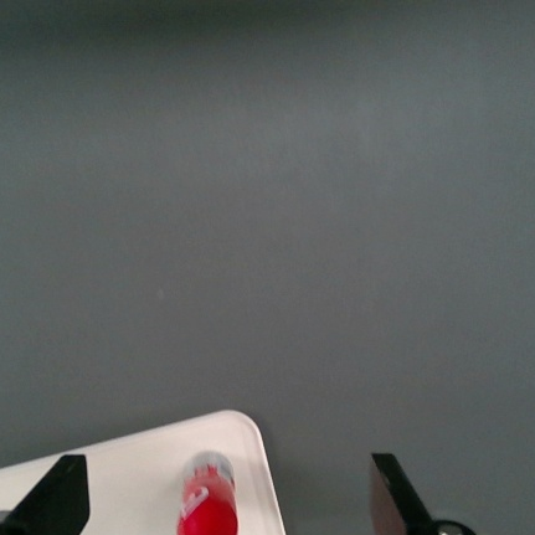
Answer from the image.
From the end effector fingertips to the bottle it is 28 centimetres.
